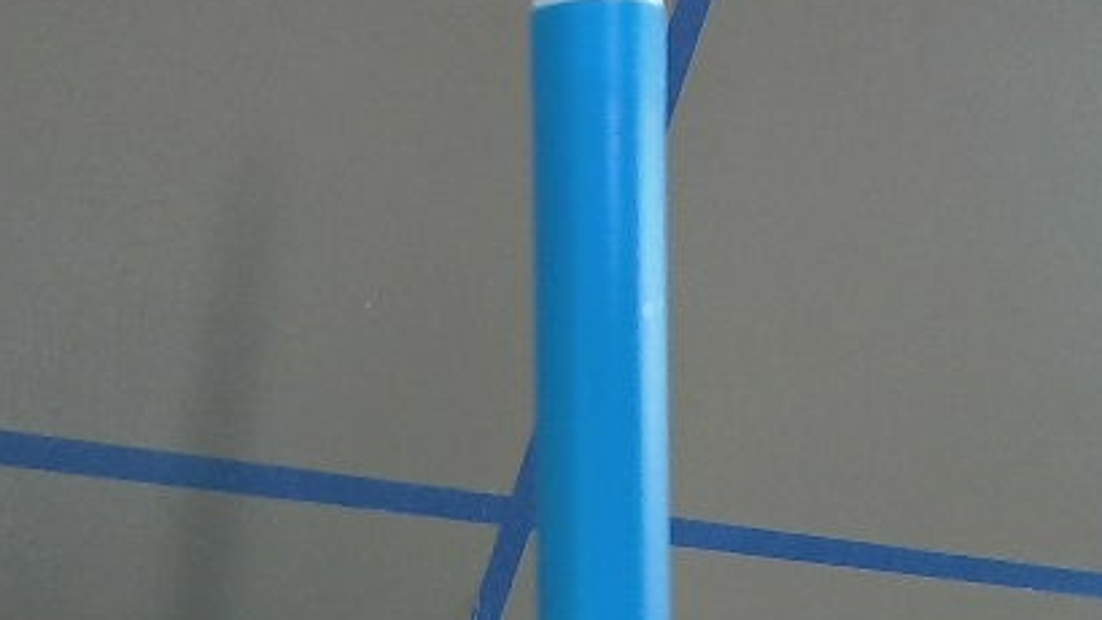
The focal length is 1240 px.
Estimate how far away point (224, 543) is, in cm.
35.2
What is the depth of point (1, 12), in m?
0.291
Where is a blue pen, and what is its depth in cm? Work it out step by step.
Position in the image: (596, 25)
Endpoints: (538, 410), (667, 409)
Size in pixels = √((667 − 538)² + (410 − 409)²) = 129 px
Real size ≈ 1.4 cm
Distance from the camera = focal length × real size ÷ size in pixels = 1240 × 1.4 ÷ 129 = 13.5 cm
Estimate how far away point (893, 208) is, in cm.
37.8
